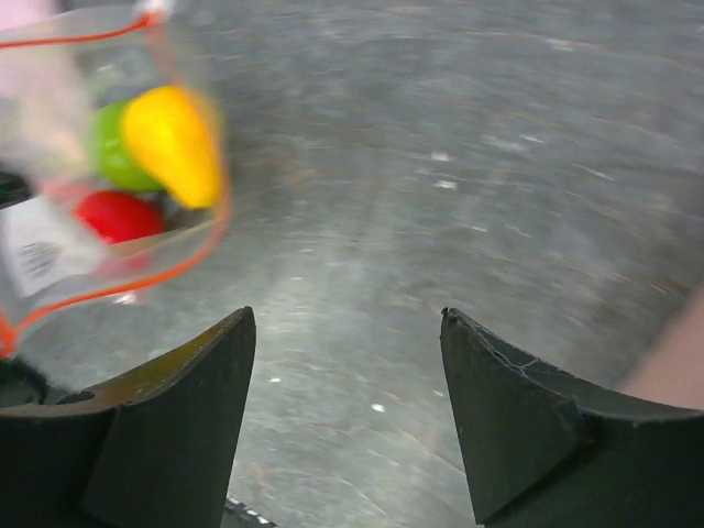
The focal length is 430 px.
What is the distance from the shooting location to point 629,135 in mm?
335

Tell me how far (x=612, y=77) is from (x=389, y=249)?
0.223 meters

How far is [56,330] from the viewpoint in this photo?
441 mm

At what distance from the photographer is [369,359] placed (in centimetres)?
37.9

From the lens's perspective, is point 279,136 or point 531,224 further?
point 279,136

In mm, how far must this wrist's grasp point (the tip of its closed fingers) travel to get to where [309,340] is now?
248

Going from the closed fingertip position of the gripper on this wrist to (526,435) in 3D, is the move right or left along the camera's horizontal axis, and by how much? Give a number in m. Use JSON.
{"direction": "right", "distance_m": 0.034}

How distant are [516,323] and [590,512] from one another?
0.309 m

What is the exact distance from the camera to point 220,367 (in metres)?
0.110

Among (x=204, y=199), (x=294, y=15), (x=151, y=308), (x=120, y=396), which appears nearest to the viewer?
(x=120, y=396)

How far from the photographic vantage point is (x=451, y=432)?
1.204ft

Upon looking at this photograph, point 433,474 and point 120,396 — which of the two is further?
point 433,474

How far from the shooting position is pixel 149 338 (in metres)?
0.420

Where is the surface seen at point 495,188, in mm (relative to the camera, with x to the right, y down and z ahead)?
(119, -64, 355)

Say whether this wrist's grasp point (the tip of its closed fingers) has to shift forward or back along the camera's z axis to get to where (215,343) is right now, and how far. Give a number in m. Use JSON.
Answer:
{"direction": "back", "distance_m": 0.042}

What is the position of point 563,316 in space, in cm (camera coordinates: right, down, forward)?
(17.2, 4.1, 34.8)

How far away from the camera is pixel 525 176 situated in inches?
13.80

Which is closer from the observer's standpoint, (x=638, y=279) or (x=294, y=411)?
(x=638, y=279)

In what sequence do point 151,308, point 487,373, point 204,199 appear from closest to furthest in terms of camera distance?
point 487,373, point 204,199, point 151,308

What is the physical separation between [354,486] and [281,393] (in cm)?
10.7

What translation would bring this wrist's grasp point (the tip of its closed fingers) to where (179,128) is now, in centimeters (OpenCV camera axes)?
(-11.3, -10.9, 13.6)

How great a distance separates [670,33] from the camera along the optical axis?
328 millimetres

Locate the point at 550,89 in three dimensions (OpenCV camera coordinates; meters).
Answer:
(0.161, -0.143, 0.345)

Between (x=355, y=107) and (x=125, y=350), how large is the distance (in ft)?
1.063

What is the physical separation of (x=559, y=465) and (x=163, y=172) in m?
0.301

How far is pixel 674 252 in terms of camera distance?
33.1cm

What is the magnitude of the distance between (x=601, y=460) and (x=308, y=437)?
0.369 m
